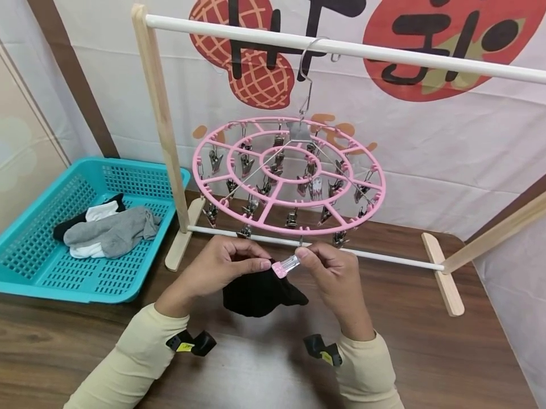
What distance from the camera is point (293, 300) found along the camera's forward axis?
13.92 inches

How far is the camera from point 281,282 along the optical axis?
350 mm

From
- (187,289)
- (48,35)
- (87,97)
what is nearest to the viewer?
(187,289)

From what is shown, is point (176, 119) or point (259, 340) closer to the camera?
point (259, 340)

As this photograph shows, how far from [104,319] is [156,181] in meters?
0.35

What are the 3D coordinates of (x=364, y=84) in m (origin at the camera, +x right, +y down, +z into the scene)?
(0.156, -0.230, 0.478)

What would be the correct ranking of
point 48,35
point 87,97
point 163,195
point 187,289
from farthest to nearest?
point 163,195 > point 87,97 > point 48,35 > point 187,289

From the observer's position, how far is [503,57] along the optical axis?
1.414 ft

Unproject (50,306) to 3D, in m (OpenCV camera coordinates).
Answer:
(-0.408, 0.207, 0.481)

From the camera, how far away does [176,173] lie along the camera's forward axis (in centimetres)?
46.6

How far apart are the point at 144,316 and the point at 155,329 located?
0.02 metres

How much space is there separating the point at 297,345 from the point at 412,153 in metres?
0.48

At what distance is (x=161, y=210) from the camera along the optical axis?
2.071 feet

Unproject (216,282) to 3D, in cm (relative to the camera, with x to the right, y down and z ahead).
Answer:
(-7.0, 10.6, 33.2)

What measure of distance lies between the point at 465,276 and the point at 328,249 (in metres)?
0.50

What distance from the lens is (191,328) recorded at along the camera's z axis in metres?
0.49

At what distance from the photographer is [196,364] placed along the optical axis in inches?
17.31

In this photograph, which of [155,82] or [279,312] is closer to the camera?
[155,82]

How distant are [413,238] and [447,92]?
39.0 centimetres

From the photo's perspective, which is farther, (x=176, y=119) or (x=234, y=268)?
(x=176, y=119)

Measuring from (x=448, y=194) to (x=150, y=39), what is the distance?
2.163 feet

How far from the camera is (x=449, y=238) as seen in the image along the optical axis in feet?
2.33

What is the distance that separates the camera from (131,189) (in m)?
0.67
